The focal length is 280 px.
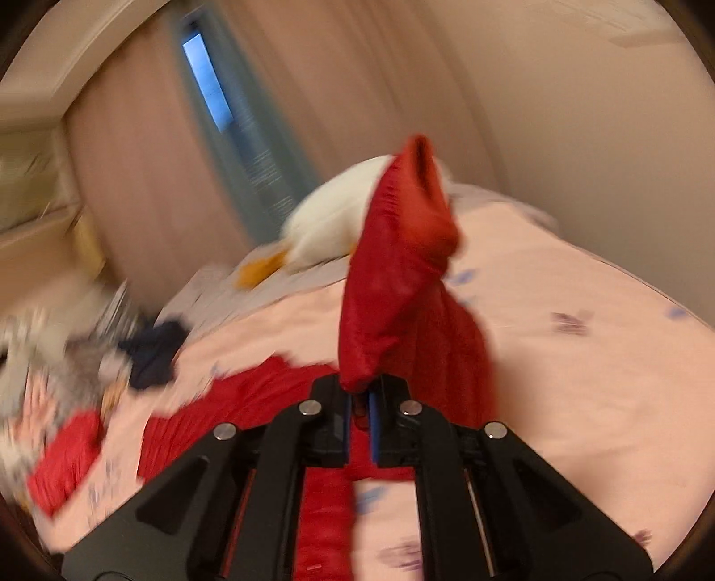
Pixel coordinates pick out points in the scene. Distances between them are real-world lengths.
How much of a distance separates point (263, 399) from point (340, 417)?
350 mm

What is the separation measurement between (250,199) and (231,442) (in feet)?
4.449

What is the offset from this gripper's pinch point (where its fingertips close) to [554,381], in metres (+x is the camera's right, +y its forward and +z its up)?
(0.206, 0.094, -0.066)

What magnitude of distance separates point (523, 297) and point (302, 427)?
393 millimetres

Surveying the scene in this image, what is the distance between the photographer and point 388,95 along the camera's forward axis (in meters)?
1.054

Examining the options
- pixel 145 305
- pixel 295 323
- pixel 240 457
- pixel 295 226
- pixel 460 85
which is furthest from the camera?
pixel 145 305

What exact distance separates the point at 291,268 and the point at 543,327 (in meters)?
0.680

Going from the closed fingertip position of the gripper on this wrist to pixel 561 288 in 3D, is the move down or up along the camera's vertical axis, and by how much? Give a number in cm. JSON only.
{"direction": "up", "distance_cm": 3.0}

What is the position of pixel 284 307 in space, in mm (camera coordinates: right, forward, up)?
(-176, 639, -54)

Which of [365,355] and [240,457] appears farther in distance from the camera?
[365,355]

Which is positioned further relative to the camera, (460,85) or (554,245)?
(460,85)

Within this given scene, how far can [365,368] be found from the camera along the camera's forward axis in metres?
0.087

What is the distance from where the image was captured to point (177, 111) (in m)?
1.000

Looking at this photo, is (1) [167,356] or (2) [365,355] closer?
(2) [365,355]

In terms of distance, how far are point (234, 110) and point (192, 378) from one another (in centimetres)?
118.9

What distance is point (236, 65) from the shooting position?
936 millimetres

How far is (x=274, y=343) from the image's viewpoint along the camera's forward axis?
59.2 cm

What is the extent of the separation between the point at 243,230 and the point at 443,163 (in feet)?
3.423

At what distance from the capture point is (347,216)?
69.0cm

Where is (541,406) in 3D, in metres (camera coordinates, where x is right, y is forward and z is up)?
(0.183, 0.209, -0.122)

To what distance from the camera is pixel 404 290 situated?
8.8 cm

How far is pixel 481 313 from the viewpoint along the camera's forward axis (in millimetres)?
383

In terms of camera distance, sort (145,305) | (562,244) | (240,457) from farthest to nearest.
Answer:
(145,305), (562,244), (240,457)

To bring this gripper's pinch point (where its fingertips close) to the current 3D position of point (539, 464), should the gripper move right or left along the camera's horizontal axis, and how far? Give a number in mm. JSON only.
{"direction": "right", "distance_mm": 46}

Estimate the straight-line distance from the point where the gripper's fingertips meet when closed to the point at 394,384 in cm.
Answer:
3.9

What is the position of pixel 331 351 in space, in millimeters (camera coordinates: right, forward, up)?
(-48, 477, -118)

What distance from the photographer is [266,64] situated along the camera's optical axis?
94.9 cm
